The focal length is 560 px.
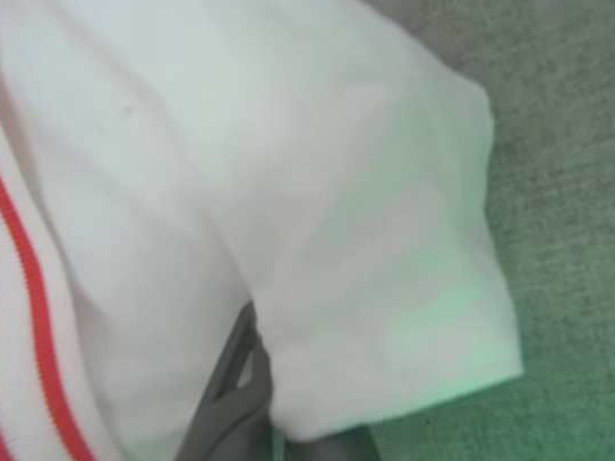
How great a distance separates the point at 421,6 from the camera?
0.097 m

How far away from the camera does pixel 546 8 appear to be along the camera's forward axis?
0.305ft

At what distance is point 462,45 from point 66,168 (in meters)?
0.078

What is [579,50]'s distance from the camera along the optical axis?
0.303 ft

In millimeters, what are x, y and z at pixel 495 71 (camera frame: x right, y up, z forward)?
(31, 27, 95)

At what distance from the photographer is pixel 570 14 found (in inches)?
3.63

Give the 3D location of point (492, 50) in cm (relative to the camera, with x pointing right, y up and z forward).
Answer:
(3.1, 3.0, 9.5)

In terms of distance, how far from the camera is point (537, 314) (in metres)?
0.096

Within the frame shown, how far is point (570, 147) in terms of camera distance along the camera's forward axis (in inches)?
3.68

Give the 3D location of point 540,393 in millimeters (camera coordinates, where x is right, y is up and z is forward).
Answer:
(38, -27, 96)

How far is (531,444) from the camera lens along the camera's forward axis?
0.096 metres

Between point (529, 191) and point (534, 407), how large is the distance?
0.117 feet

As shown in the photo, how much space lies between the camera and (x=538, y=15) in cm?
9.3

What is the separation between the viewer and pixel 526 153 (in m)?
0.095
